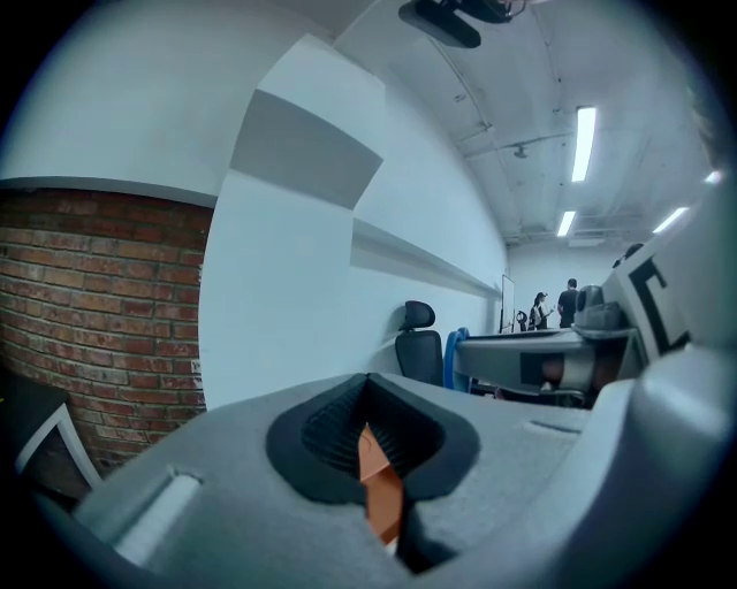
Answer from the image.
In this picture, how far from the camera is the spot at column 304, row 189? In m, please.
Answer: I'd say 0.457 m.
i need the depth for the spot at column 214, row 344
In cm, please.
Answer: Somewhere near 32.5 cm.
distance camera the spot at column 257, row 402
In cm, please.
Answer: Somewhere near 6.6 cm.
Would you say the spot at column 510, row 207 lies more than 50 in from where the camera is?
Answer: Yes.
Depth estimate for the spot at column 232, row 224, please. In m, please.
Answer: It's roughly 0.349 m from the lens.
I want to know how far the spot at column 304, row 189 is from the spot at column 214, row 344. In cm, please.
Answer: Just about 48.2 cm.
